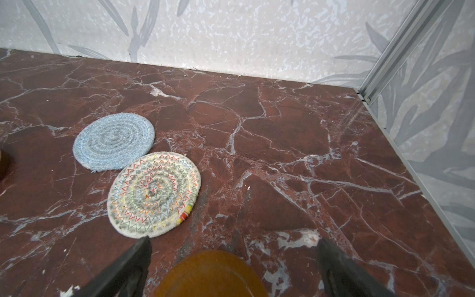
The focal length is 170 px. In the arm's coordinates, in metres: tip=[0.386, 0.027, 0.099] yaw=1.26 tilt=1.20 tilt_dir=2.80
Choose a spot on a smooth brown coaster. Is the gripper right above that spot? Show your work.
Smooth brown coaster: pixel (211, 273)
Where the gripper would land: (224, 270)
Gap right in the image ≈ -0.011 m
Gap up in the image ≈ -0.002 m
Image right, in the arm's axes = (cos(yaw), sin(yaw)) = (cos(1.26), sin(1.26)) = (0.306, 0.952)
Image up, in the arm's axes = (-sin(yaw), cos(yaw)) = (-0.952, 0.306)
Move = gap right · image right + gap up · image up = -0.011 · (0.306, 0.952) + (-0.002) · (-0.952, 0.306) = (-0.001, -0.011) m
New position = tip + move = (0.386, 0.027) + (-0.001, -0.011) = (0.385, 0.016) m
Length of the move = √((-0.001)² + (-0.011)²) = 0.011 m
Lined up (within 0.02 m)? 0.011 < 0.02, so yes
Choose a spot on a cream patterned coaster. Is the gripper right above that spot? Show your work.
Cream patterned coaster: pixel (155, 187)
Where the gripper would land: (224, 270)
Gap right in the image ≈ -0.085 m
Gap up in the image ≈ 0.080 m
Image right, in the arm's axes = (cos(yaw), sin(yaw)) = (cos(1.26), sin(1.26)) = (0.306, 0.952)
Image up, in the arm's axes = (-sin(yaw), cos(yaw)) = (-0.952, 0.306)
Move = gap right · image right + gap up · image up = -0.085 · (0.306, 0.952) + 0.080 · (-0.952, 0.306) = (-0.102, -0.056) m
New position = tip + move = (0.386, 0.027) + (-0.102, -0.056) = (0.284, -0.029) m
Length of the move = √((-0.102)² + (-0.056)²) = 0.116 m
Lined up (within 0.02 m)? 0.116 ≥ 0.02, so no
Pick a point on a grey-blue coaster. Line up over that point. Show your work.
Grey-blue coaster: pixel (116, 139)
Where the gripper would land: (224, 270)
Gap right in the image ≈ -0.161 m
Gap up in the image ≈ 0.151 m
Image right, in the arm's axes = (cos(yaw), sin(yaw)) = (cos(1.26), sin(1.26)) = (0.306, 0.952)
Image up, in the arm's axes = (-sin(yaw), cos(yaw)) = (-0.952, 0.306)
Move = gap right · image right + gap up · image up = -0.161 · (0.306, 0.952) + 0.151 · (-0.952, 0.306) = (-0.193, -0.107) m
New position = tip + move = (0.386, 0.027) + (-0.193, -0.107) = (0.193, -0.080) m
Length of the move = √((-0.193)² + (-0.107)²) = 0.221 m
Lined up before moving (within 0.02 m)? 0.221 ≥ 0.02, so no
